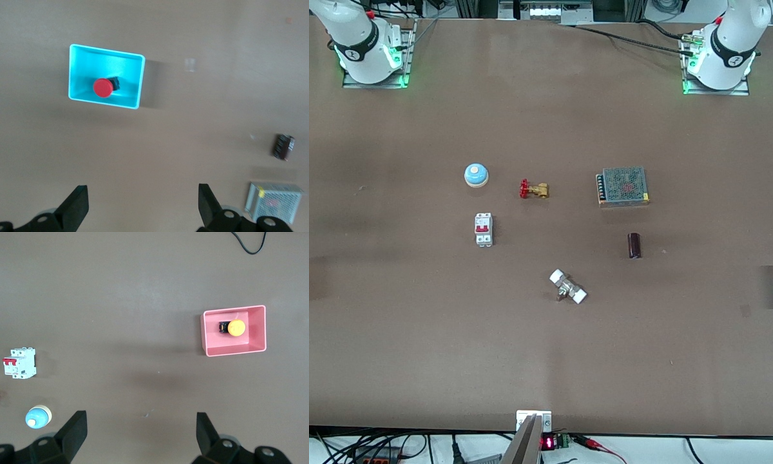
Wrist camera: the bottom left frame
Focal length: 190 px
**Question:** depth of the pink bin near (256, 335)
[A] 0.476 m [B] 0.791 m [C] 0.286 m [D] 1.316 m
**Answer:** A

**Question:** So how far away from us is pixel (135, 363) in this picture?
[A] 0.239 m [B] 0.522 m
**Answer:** B

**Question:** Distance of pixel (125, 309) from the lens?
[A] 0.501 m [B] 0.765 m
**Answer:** A

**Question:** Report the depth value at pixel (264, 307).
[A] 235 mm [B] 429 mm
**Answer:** B

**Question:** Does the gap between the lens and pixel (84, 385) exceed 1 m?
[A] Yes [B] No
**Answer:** B

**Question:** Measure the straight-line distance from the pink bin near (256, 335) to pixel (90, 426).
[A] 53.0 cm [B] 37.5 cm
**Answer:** A

